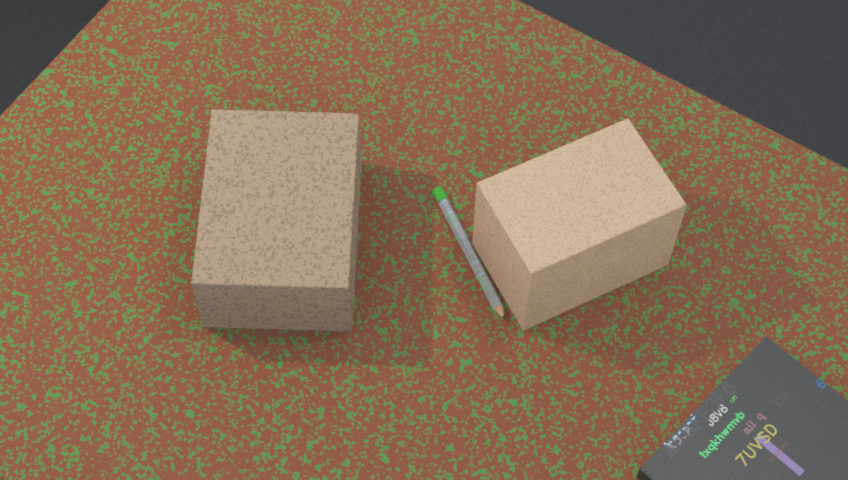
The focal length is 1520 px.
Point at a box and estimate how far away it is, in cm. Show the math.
Pixel: (576, 223)
Endpoints: (484, 264), (669, 179)
Span in pixels = sqrt((669 - 484)^2 + (264 - 179)^2) = 204 px
Real span: about 16.3 cm
Distance = focal length * real span / span in pixels = 1520 * 16.3 / 204 = 121.5 cm
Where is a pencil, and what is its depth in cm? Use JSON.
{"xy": [469, 251], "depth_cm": 122.3}
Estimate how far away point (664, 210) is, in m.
1.141
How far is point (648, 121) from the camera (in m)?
1.295
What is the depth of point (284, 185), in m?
1.175
